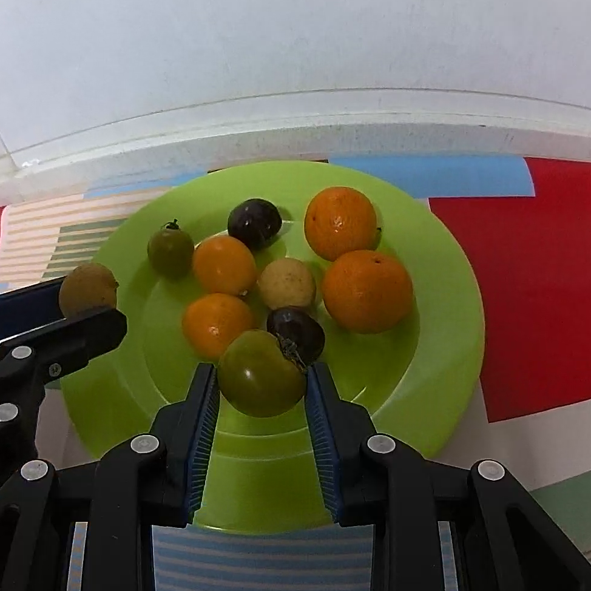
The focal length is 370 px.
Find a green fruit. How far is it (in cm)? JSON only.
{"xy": [261, 383], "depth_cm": 10.8}
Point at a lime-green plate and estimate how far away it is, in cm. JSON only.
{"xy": [412, 375], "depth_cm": 14.8}
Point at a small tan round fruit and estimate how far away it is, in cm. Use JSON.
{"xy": [89, 287], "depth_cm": 14.3}
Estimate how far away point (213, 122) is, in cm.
24.7
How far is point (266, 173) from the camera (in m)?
0.24
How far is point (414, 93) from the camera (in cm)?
22.0
